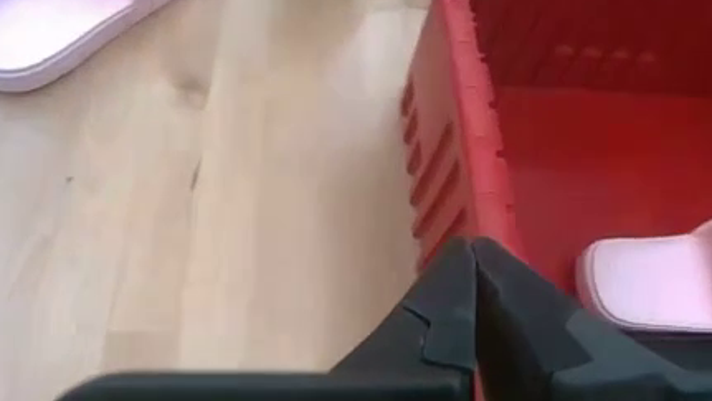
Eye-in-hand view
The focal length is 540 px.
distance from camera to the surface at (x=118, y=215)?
42.7 cm.
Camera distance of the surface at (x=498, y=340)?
8.2 cm.
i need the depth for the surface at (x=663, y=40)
48.8 cm.
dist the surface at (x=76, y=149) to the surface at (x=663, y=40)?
53.0 cm.
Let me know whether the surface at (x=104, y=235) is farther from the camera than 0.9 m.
No.
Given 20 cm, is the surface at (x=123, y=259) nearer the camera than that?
No.
